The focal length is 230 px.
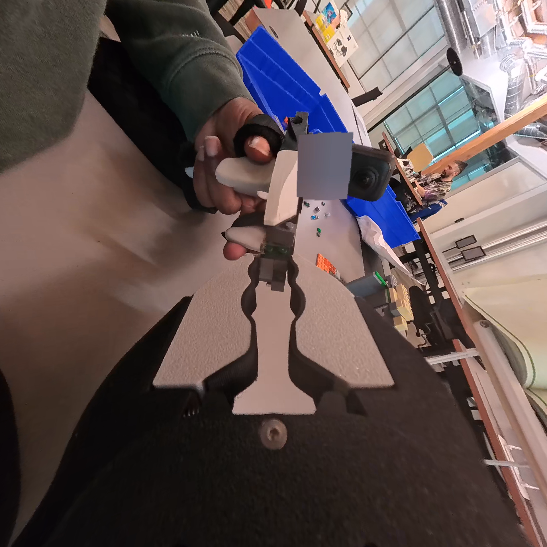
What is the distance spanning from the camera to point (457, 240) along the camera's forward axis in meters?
4.547

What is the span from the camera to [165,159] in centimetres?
23.7

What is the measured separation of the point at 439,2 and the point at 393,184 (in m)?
4.688

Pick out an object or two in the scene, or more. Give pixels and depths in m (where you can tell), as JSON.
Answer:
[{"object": "orange plate", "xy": [325, 262]}, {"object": "green sleeve", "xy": [177, 53], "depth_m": 0.214}, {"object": "person", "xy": [435, 183], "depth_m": 3.567}]

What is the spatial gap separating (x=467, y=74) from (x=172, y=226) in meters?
7.265

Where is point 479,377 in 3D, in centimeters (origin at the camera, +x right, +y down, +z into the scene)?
(127.4, 64.4, 142.3)

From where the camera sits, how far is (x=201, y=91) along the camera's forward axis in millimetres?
213

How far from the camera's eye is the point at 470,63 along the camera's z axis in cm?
479.7

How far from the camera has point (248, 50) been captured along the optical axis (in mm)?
405

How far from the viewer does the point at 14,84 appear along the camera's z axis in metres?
0.134

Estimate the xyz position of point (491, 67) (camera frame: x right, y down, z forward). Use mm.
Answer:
(4080, -3872, 4305)

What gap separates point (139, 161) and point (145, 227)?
7.7 cm

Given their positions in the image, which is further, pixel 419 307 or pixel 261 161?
pixel 419 307

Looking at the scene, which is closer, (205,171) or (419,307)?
(205,171)

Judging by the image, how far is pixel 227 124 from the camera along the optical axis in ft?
0.665

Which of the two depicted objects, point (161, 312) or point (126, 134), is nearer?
point (161, 312)

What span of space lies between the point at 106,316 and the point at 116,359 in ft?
0.099

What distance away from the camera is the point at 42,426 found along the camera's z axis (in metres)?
0.120
